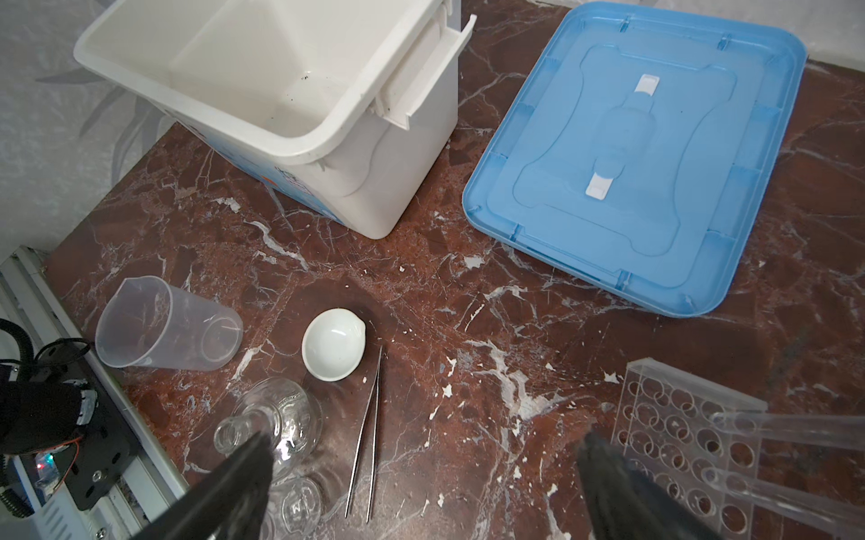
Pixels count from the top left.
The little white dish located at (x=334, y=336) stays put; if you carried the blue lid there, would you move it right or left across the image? Left.
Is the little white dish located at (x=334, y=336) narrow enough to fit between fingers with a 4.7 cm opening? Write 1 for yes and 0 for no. 0
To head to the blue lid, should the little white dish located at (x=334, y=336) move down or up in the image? Up.
